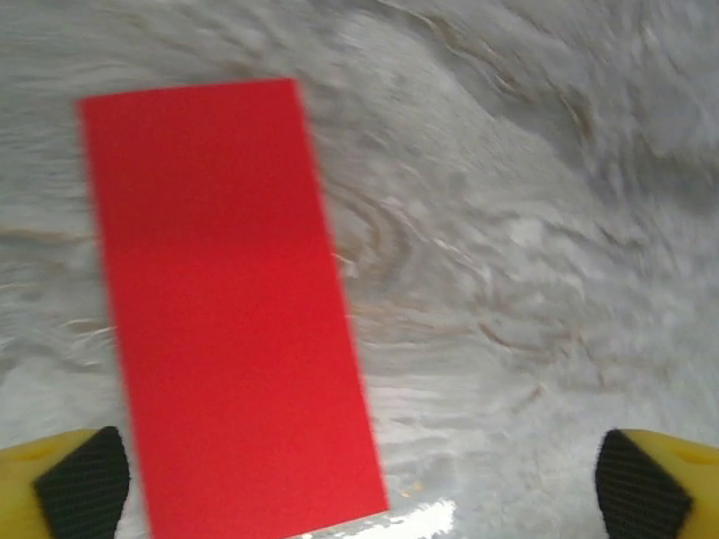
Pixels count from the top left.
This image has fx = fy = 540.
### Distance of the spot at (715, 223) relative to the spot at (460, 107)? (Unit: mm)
approx. 206 mm

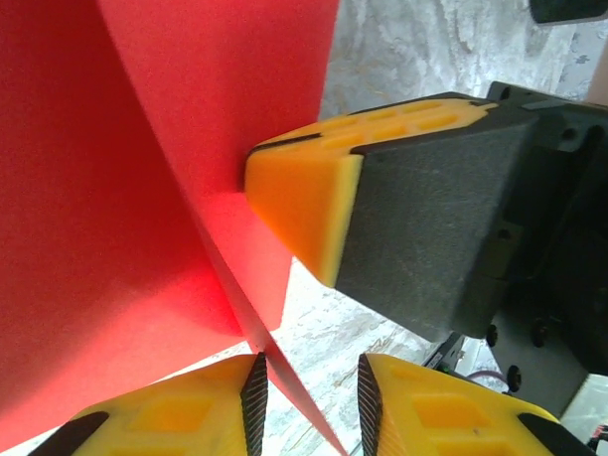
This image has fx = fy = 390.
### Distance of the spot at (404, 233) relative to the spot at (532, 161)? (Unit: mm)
approx. 33 mm

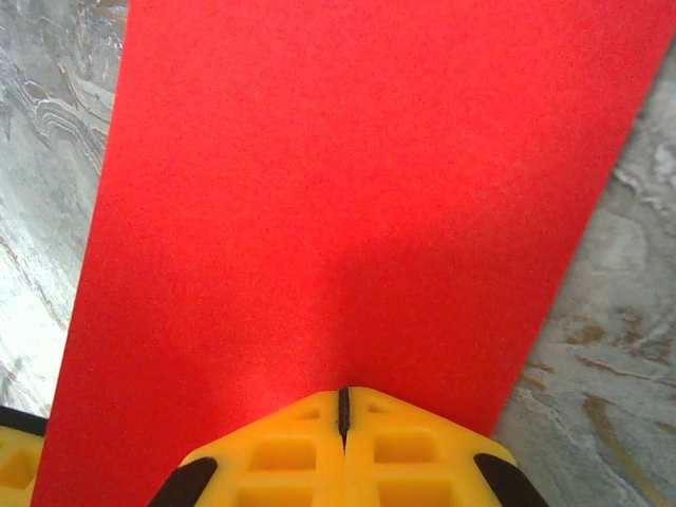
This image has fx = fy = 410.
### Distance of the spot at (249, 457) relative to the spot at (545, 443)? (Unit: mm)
approx. 50 mm

